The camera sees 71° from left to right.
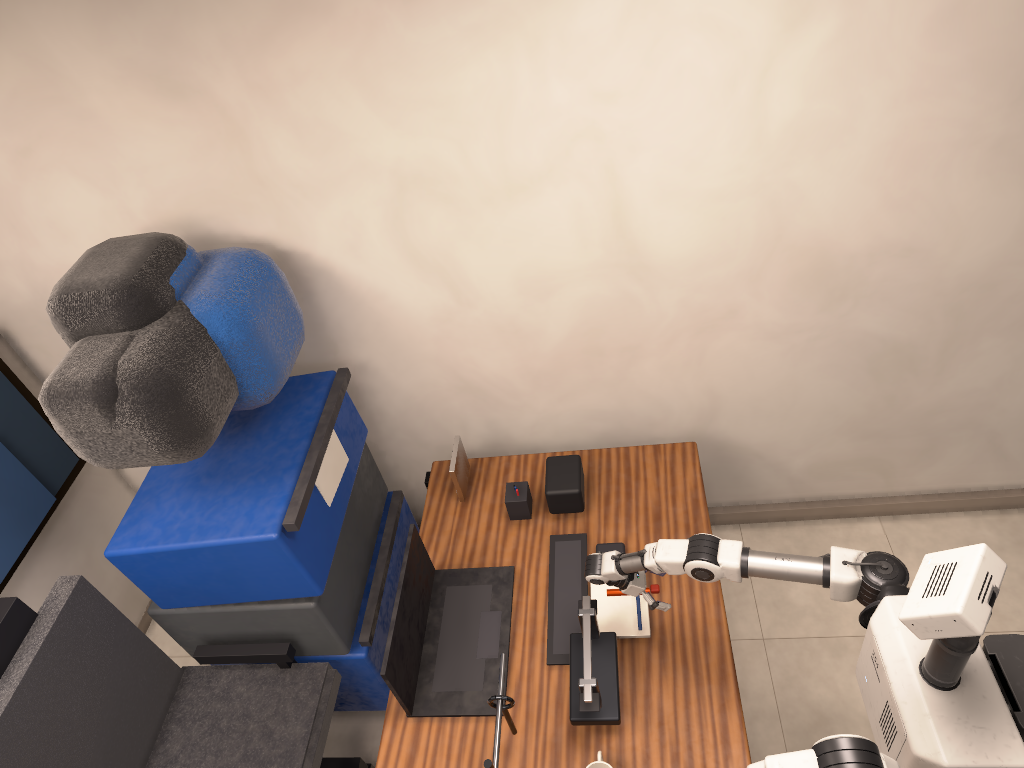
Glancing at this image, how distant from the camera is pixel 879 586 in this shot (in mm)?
1521

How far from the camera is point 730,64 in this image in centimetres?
194.7

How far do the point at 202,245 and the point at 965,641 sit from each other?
2405 millimetres

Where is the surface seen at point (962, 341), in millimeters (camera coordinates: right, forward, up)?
(1608, 2540, 152)

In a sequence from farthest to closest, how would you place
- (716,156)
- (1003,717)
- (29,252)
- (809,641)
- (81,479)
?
1. (81,479)
2. (809,641)
3. (29,252)
4. (716,156)
5. (1003,717)

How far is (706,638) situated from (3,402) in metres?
2.631

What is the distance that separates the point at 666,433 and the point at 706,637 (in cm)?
98.4

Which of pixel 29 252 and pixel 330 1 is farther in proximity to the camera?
pixel 29 252

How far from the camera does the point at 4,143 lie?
224.1 cm

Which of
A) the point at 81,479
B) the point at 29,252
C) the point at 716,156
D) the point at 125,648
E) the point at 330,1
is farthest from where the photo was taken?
the point at 81,479

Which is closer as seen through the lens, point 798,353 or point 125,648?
point 125,648

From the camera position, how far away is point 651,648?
215.4 cm

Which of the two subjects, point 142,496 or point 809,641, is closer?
point 142,496

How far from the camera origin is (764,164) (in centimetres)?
213.6

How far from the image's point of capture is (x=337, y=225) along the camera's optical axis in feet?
7.778

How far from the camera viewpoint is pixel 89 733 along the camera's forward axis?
2.160 m

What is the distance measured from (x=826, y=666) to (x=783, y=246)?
163.2 cm

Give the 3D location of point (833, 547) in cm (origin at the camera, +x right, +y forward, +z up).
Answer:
(72.5, 160.5, -36.9)

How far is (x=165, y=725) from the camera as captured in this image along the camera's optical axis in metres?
2.476

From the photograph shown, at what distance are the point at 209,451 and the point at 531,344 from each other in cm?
121.0

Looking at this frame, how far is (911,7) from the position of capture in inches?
71.87

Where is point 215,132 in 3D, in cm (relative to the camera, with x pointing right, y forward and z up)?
(-90.6, 217.3, 76.8)

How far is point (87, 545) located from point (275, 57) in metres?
2.322
